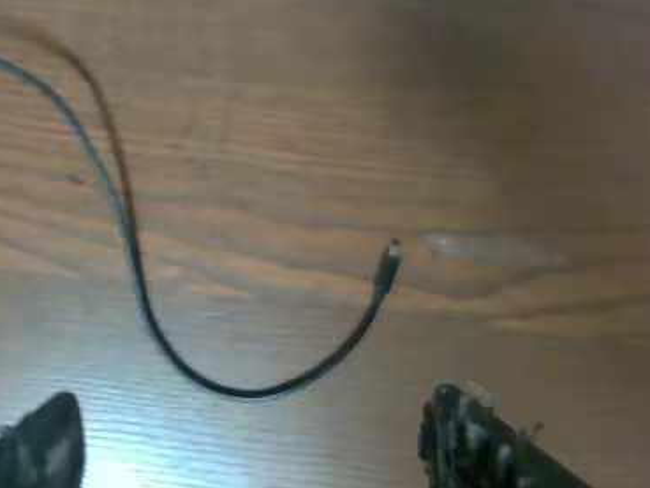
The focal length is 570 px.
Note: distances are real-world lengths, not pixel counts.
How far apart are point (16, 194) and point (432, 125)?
0.832ft

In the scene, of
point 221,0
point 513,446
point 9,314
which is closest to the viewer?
point 513,446

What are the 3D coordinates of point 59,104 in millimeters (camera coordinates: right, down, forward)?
(-161, -84, 326)

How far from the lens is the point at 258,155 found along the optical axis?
1.116 feet

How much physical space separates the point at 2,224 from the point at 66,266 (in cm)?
4.7

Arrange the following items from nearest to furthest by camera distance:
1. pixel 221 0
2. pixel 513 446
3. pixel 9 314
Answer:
pixel 513 446
pixel 9 314
pixel 221 0

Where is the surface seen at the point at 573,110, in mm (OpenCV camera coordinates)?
(145, -80, 362)

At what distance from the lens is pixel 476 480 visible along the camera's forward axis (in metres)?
0.08

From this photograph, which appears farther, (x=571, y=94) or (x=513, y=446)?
(x=571, y=94)

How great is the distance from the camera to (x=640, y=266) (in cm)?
36.2

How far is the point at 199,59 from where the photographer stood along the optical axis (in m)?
0.34

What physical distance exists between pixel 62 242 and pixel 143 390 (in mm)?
101

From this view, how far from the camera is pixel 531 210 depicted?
35.6cm

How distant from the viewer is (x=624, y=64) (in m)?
0.37

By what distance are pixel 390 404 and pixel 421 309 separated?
0.192 feet

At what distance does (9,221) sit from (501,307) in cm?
29.7

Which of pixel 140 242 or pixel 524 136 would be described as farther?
pixel 524 136

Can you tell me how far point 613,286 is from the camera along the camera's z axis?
0.36 meters

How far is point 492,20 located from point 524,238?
132 mm

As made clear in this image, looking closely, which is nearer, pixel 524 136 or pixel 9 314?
pixel 9 314

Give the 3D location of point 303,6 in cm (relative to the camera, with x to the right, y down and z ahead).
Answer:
(-1.4, -14.4, 34.7)

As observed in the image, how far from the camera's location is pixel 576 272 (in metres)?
0.36

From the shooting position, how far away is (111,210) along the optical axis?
32.9 centimetres
